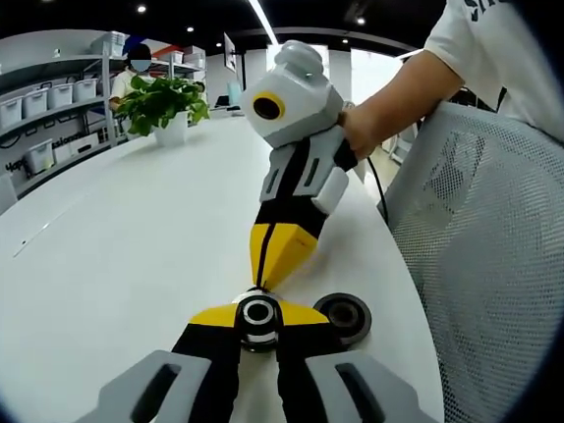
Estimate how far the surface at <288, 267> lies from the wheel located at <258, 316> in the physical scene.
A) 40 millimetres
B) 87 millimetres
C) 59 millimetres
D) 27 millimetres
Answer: A
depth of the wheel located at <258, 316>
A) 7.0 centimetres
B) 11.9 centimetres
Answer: B
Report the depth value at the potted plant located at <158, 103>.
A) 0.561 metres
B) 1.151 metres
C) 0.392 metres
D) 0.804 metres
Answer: A
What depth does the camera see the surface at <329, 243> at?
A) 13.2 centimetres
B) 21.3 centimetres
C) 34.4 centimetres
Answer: B
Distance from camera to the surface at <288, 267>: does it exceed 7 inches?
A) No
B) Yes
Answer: A
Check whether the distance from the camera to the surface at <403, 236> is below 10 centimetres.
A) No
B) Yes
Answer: A
